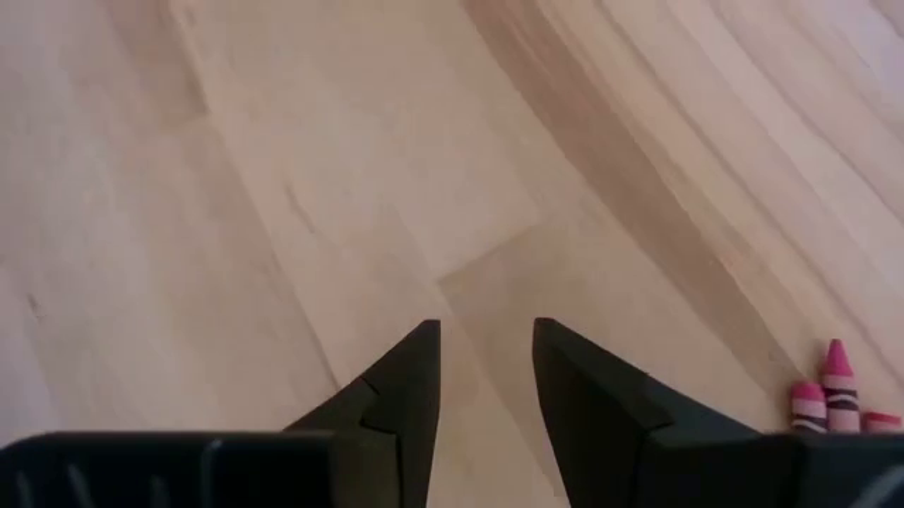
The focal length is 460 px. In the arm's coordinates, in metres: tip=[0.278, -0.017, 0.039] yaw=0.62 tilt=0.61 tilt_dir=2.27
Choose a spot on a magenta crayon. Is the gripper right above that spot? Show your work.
Magenta crayon: pixel (808, 397)
Spot straight below the gripper: (487, 346)
Offset right in the picture ≈ 0.102 m
Offset up in the picture ≈ -0.017 m
Picture right, in the arm's axes = (cos(yaw), sin(yaw)) = (cos(0.62), sin(0.62)) = (0.814, 0.581)
Picture up, in the arm's axes = (-sin(yaw), cos(yaw)) = (-0.581, 0.814)
Move = offset right × picture right + offset up × picture up = 0.102 × (0.814, 0.581) + (-0.017) × (-0.581, 0.814) = (0.093, 0.045) m
Goal = tip + move = (0.278, -0.017) + (0.093, 0.045) = (0.371, 0.028) m
Distance to move = √(0.093² + 0.045²) = 0.103 m
Lined up (within 0.02 m)? 0.103 ≥ 0.02, so no
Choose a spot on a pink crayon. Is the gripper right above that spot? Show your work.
Pink crayon: pixel (880, 422)
Spot straight below the gripper: (487, 346)
Offset right in the picture ≈ 0.125 m
Offset up in the picture ≈ -0.024 m
Picture right, in the arm's axes = (cos(yaw), sin(yaw)) = (cos(0.62), sin(0.62)) = (0.814, 0.581)
Picture up, in the arm's axes = (-sin(yaw), cos(yaw)) = (-0.581, 0.814)
Move = offset right × picture right + offset up × picture up = 0.125 × (0.814, 0.581) + (-0.024) × (-0.581, 0.814) = (0.116, 0.053) m
Goal = tip + move = (0.278, -0.017) + (0.116, 0.053) = (0.394, 0.036) m
Distance to move = √(0.116² + 0.053²) = 0.128 m
Lined up (within 0.02 m)? 0.128 ≥ 0.02, so no
